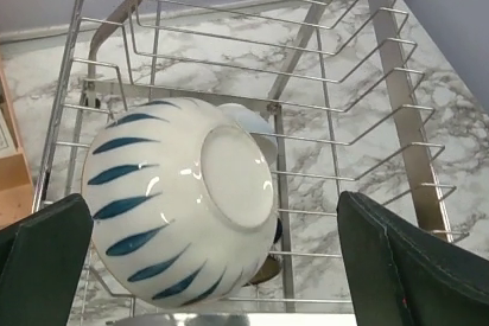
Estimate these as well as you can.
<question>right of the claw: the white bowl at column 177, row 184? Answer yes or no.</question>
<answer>No.</answer>
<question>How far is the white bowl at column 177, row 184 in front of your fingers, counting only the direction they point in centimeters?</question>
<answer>3.4 cm.</answer>
